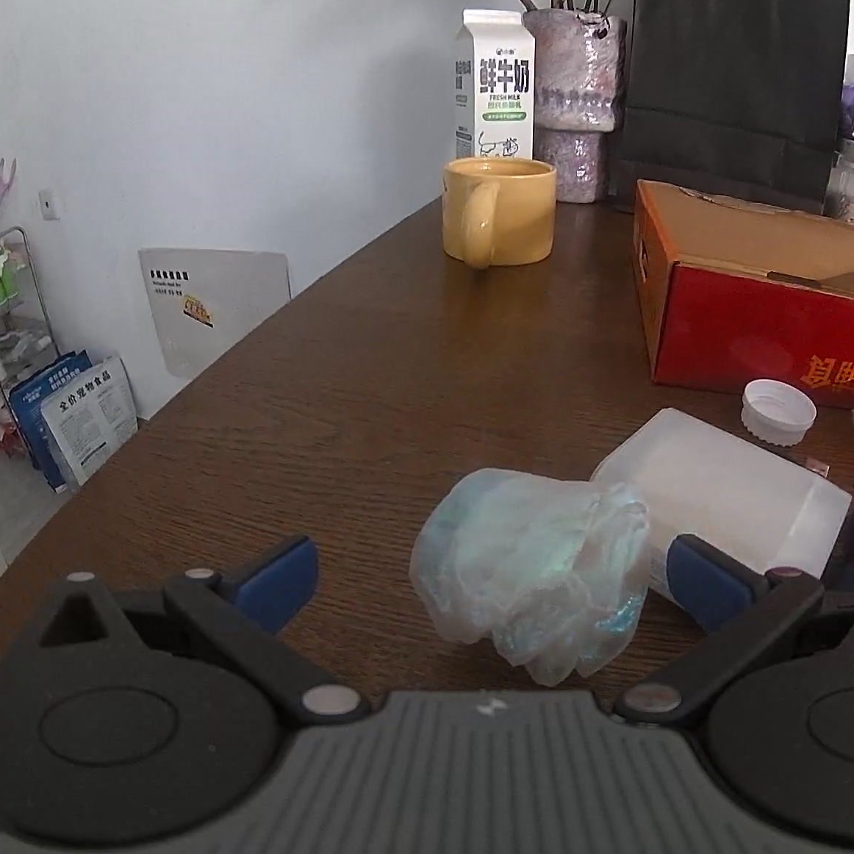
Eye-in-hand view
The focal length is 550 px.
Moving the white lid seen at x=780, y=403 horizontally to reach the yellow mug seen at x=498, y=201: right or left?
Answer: left
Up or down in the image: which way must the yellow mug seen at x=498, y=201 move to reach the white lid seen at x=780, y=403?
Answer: down
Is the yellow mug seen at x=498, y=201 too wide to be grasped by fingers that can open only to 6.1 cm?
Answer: yes
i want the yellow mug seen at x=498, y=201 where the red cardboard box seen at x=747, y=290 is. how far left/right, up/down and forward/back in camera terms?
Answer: right by 12.3 cm / down by 9.8 cm / back by 15.0 cm
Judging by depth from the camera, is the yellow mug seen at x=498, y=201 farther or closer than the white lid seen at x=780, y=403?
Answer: farther
